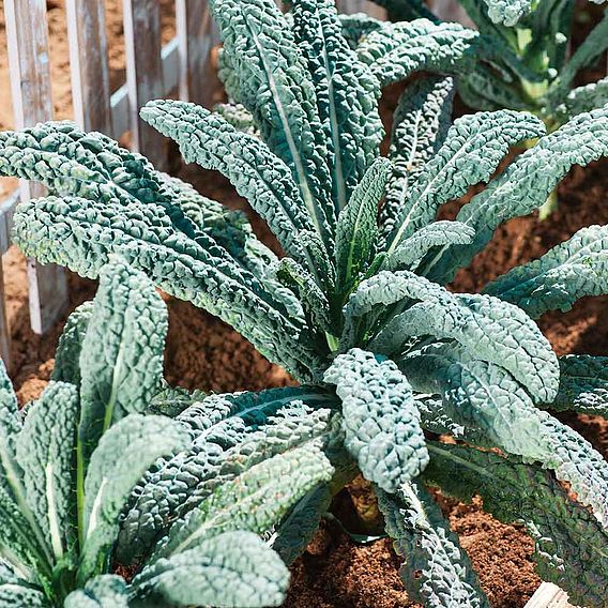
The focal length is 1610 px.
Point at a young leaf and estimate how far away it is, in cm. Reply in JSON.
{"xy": [165, 266], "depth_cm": 152.1}
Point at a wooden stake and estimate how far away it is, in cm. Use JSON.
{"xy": [548, 597], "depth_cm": 162.8}
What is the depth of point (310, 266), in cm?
161.7
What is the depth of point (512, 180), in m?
1.604
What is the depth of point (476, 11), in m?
2.024
